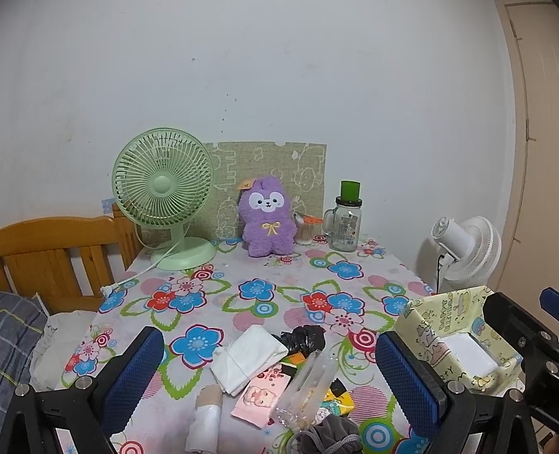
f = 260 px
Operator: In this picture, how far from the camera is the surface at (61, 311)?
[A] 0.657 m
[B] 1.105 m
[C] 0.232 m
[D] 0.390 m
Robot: A
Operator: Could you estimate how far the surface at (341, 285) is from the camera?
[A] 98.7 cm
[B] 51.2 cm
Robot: B
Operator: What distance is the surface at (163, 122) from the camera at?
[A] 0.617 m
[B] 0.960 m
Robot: A
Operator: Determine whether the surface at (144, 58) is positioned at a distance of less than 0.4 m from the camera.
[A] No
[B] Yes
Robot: A
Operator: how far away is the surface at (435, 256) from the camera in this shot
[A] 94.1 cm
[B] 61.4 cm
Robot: A
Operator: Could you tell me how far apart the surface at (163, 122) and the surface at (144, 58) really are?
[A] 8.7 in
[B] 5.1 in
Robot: A
